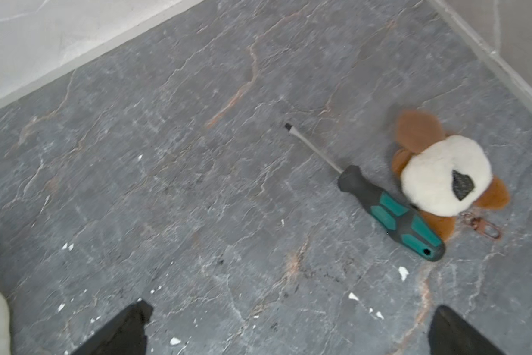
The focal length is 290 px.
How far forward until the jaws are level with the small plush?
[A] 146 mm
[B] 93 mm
[A]
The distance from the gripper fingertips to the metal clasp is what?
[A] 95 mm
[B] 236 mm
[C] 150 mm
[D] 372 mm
[B]
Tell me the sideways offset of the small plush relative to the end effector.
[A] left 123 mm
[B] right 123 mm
[B]
